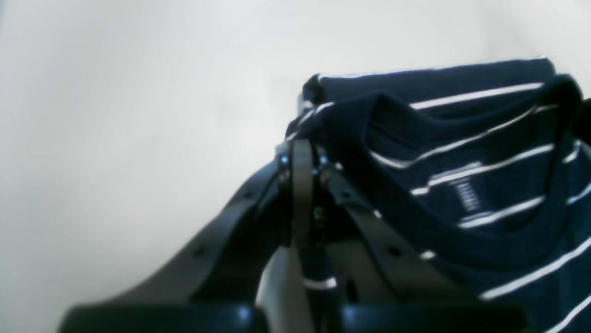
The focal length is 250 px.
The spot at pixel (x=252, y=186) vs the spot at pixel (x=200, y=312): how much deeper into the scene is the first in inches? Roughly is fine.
2 inches
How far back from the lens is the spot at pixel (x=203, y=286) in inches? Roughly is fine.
2 inches
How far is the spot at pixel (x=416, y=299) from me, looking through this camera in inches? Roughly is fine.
2 inches
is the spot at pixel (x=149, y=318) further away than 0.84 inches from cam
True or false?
true
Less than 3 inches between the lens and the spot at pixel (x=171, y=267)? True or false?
true
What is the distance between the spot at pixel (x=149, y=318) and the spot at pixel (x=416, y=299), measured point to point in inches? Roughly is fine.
2 inches
